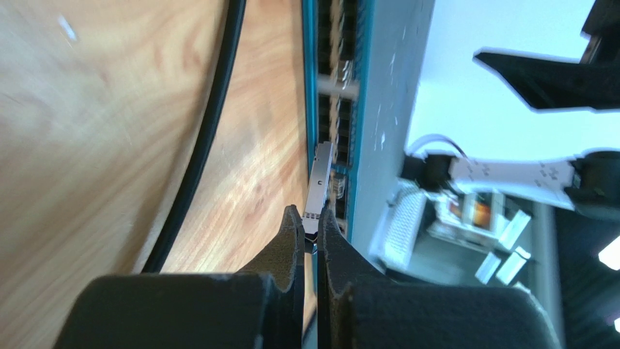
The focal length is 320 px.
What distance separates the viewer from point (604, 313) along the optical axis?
112.37 inches

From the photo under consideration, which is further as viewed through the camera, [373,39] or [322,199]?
[373,39]

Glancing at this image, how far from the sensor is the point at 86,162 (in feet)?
0.307

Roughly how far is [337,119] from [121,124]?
150mm

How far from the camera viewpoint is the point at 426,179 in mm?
658

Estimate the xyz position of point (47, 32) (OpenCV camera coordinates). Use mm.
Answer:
(-66, -36, 76)

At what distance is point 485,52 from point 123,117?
28.2 centimetres

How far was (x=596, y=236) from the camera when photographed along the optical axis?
3205 millimetres

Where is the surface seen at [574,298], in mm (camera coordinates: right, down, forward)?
(2605, 1210, 3117)

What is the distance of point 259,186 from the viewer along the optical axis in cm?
19.6

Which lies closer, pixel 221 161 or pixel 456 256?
pixel 221 161

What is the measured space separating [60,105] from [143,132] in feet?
0.090

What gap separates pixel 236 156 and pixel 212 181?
0.019 m

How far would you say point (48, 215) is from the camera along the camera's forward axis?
0.287 feet

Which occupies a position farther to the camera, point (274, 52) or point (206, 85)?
point (274, 52)

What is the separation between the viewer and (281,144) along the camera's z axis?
0.208 metres

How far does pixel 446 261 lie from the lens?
13.604ft
